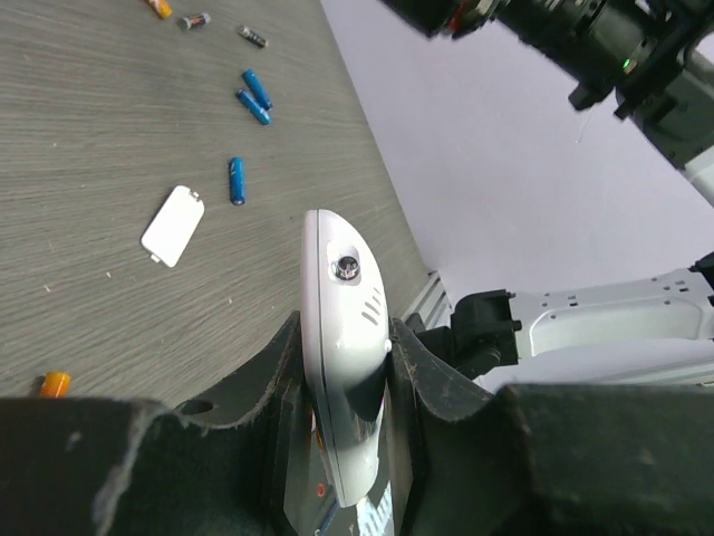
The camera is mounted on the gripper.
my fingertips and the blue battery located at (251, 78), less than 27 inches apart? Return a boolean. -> true
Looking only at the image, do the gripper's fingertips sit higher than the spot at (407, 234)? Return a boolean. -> false
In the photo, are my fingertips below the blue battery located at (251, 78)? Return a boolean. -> true
